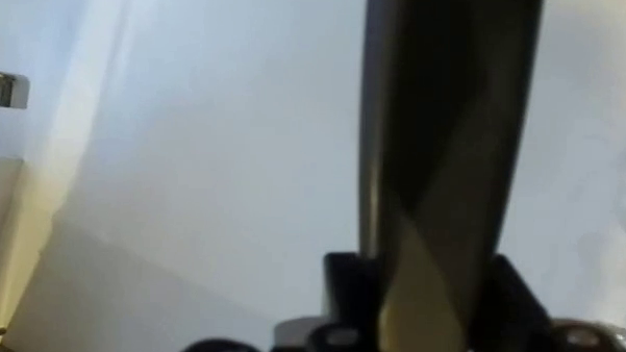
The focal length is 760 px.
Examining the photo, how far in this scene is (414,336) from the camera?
14.7 cm

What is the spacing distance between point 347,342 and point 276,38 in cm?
79.7

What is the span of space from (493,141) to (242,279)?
791 mm

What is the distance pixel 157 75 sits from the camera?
3.062ft

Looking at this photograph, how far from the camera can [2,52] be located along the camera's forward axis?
3.258 ft

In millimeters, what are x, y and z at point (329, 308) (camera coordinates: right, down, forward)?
(3, 25, 144)

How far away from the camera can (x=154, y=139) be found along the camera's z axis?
93.1 centimetres

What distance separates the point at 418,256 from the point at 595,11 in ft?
2.498

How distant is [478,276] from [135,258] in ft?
2.737

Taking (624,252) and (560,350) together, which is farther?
(624,252)

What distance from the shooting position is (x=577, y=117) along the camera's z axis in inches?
32.44

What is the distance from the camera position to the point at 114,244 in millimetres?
942

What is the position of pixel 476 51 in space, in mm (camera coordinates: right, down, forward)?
(25, -19, 122)

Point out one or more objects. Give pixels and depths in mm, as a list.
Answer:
- handle [459, 66]: 123 mm

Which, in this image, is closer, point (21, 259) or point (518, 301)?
point (518, 301)

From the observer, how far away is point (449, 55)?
0.399 feet

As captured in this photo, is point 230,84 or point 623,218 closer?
point 623,218

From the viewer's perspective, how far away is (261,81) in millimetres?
900
